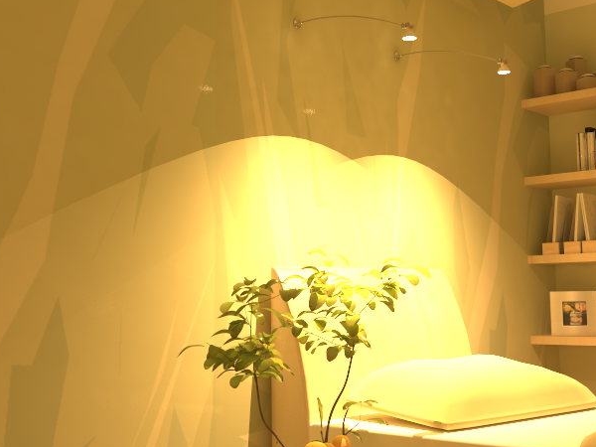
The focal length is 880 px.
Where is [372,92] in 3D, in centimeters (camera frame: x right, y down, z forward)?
(30, -53, 355)

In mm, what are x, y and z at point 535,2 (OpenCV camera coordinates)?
(1285, -1194, 4674)

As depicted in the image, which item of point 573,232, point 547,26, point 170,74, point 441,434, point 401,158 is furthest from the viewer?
point 547,26

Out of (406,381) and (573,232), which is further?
(573,232)

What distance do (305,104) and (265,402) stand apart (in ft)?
3.55

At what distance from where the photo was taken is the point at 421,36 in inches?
151

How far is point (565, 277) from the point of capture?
4.58 meters

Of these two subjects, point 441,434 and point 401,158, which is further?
point 401,158

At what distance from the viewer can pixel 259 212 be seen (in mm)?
3040

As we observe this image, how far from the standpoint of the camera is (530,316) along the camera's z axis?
439 centimetres

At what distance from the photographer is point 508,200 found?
4.31 m

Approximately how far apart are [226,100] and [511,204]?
191 cm

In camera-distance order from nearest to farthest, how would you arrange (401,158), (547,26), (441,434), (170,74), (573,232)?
(441,434) → (170,74) → (401,158) → (573,232) → (547,26)

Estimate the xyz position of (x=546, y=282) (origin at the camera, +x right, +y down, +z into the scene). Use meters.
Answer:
(1.30, 0.31, 4.54)

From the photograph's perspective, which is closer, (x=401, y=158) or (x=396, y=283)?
(x=396, y=283)

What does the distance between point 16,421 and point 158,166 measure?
2.78ft

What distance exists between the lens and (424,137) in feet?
12.5

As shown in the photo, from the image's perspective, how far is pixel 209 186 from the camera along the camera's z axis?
9.44ft

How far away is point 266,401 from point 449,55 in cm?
188

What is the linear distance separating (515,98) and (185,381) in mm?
2485

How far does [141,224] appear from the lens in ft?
8.77

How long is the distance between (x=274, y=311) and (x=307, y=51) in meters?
1.32

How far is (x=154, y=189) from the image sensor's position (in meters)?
2.71
